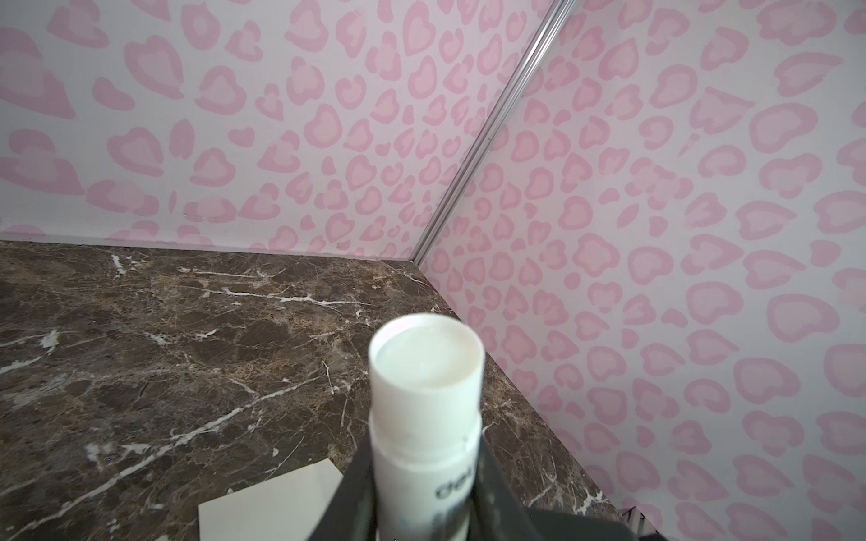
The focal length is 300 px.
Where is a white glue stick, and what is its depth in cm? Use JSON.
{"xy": [437, 425], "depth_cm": 5.7}
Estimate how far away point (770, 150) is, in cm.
49.0
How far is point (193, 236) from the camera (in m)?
0.522
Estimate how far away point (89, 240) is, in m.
0.418
